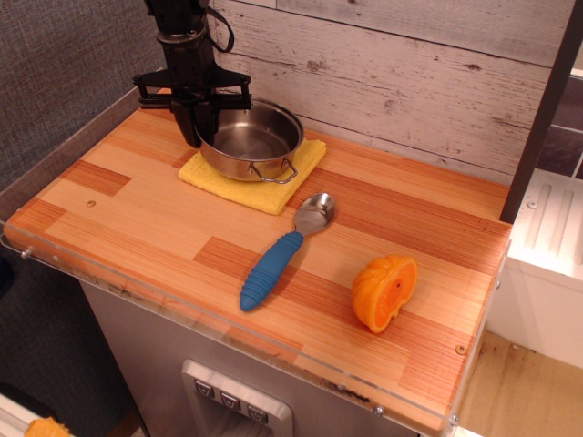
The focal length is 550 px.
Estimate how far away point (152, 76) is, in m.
0.484
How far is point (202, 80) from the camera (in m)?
0.467
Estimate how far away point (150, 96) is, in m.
0.495
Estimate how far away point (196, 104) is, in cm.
49.0
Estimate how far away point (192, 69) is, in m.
0.459
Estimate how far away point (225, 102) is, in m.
0.486
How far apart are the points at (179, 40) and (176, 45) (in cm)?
0.6
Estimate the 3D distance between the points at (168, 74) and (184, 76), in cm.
2.9
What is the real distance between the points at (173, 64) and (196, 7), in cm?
5.0
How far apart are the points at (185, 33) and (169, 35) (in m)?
0.013
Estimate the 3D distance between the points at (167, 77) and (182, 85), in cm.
2.1
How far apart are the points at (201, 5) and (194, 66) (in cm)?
4.9
